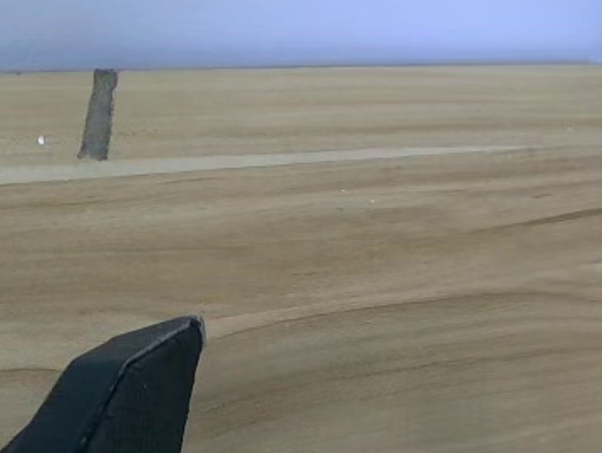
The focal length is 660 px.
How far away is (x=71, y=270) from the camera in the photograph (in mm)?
181

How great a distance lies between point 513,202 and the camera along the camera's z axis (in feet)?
0.726

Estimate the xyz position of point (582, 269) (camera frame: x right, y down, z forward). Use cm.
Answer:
(9.1, 1.4, 20.4)

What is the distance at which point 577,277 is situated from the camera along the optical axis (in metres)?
0.201

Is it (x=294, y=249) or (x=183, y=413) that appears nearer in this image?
(x=183, y=413)

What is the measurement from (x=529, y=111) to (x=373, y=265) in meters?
0.116

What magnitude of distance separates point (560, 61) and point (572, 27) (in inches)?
0.76

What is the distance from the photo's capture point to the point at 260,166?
0.216 meters

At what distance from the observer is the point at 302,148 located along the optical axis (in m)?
0.225

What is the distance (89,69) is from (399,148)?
4.57 inches

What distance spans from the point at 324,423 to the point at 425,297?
0.050 meters

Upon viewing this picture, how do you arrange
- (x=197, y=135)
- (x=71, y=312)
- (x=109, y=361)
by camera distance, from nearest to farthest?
(x=109, y=361) → (x=71, y=312) → (x=197, y=135)

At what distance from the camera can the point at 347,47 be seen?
0.268 m

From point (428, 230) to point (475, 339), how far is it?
0.040 metres

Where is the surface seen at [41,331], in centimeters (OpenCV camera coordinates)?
(-6.4, 2.6, 16.8)

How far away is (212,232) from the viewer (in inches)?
7.70

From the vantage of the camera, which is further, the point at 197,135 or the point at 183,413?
the point at 197,135

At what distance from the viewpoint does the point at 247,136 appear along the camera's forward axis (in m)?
0.226

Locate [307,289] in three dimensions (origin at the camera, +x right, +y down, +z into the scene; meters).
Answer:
(0.002, 0.018, 0.185)

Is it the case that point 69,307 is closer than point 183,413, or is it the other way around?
point 183,413

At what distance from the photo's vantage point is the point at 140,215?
0.197m

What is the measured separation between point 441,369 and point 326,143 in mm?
91

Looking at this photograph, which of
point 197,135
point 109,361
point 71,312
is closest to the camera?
point 109,361
